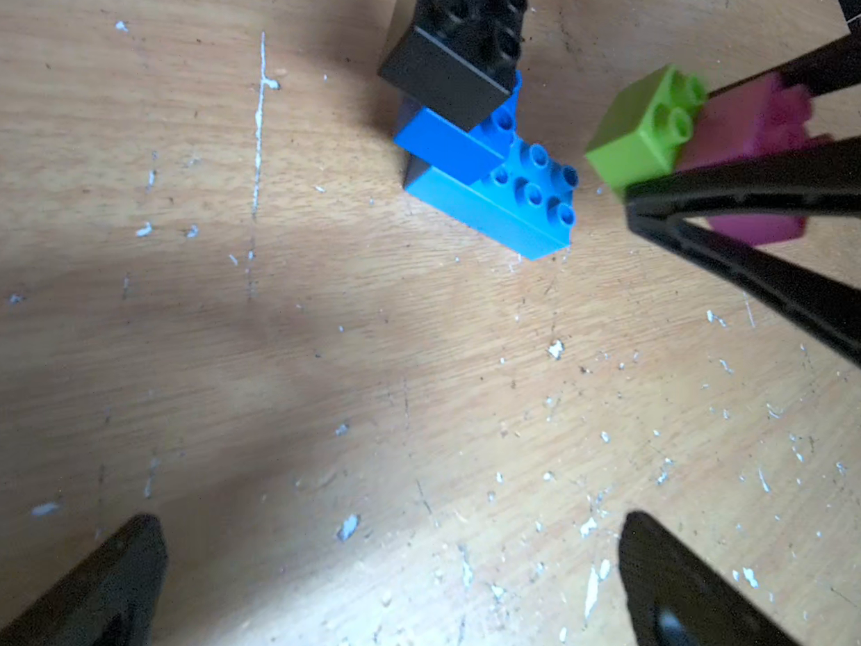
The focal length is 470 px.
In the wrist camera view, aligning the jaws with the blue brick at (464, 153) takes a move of 2.6 centimeters right and 5.3 centimeters up.
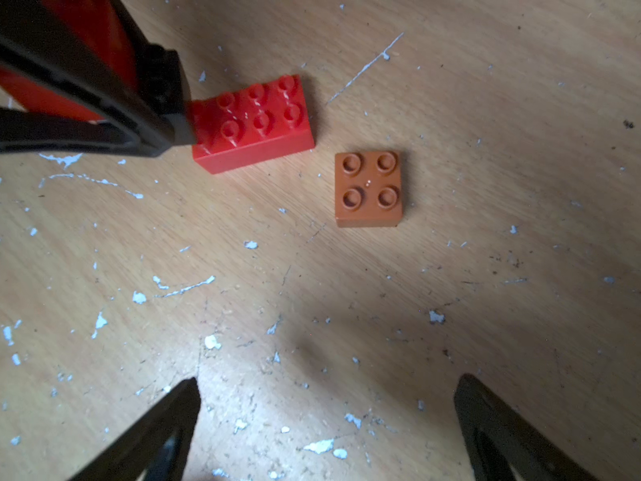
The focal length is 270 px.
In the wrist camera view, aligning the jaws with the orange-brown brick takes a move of 2.2 centimeters right and 5.6 centimeters up.
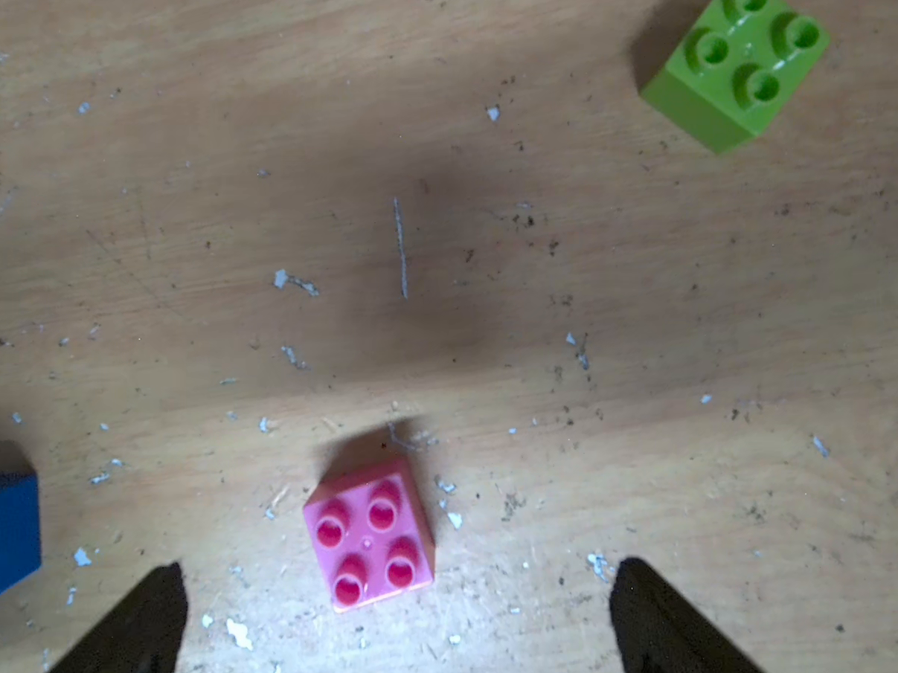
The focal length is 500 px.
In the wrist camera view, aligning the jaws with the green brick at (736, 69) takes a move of 9.6 centimeters right and 8.1 centimeters up.
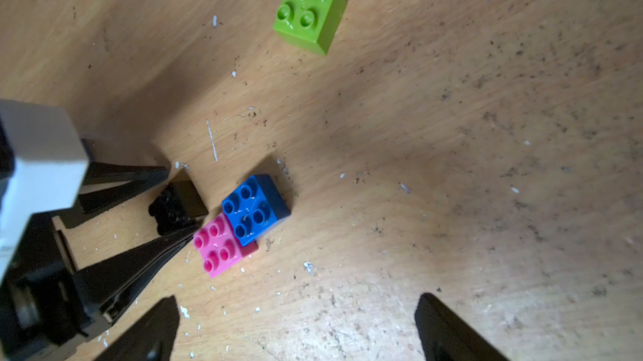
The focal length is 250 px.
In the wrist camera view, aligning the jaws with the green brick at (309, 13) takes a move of 1.0 centimeters right and 9.7 centimeters up.
